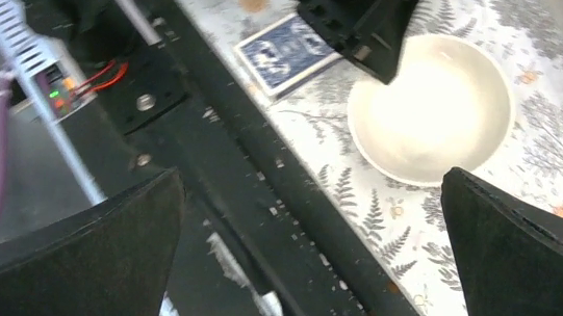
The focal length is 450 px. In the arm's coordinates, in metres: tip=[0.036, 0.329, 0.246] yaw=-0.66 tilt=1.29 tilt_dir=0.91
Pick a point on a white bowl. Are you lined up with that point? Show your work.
White bowl: at (431, 121)
Where the gripper would land if lowered straight down: (317, 263)
Gap right in the picture ≈ 0.094 m
Gap up in the picture ≈ 0.104 m
Picture right, in the arm's axes = (cos(yaw), sin(yaw)) = (cos(-0.66), sin(-0.66)) = (0.790, -0.613)
Picture up, in the arm's axes = (-sin(yaw), cos(yaw)) = (0.613, 0.790)
Move = gap right × picture right + gap up × picture up = 0.094 × (0.790, -0.613) + 0.104 × (0.613, 0.790) = (0.138, 0.025) m
Goal = tip + move = (0.036, 0.329) + (0.138, 0.025) = (0.174, 0.354) m
Length of the move = √(0.138² + 0.025²) = 0.140 m
Lined up (within 0.02 m)? 0.140 ≥ 0.02, so no
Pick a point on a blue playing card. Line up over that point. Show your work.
Blue playing card: at (283, 53)
Where the gripper would land if lowered straight down: (317, 263)
Gap right in the picture ≈ -0.030 m
Gap up in the picture ≈ 0.187 m
Picture right, in the arm's axes = (cos(yaw), sin(yaw)) = (cos(-0.66), sin(-0.66)) = (0.790, -0.613)
Picture up, in the arm's axes = (-sin(yaw), cos(yaw)) = (0.613, 0.790)
Move = gap right × picture right + gap up × picture up = -0.030 × (0.790, -0.613) + 0.187 × (0.613, 0.790) = (0.091, 0.166) m
Goal = tip + move = (0.036, 0.329) + (0.091, 0.166) = (0.127, 0.495) m
Length of the move = √(0.091² + 0.166²) = 0.189 m
Already lined up (within 0.02 m)? 0.189 ≥ 0.02, so no
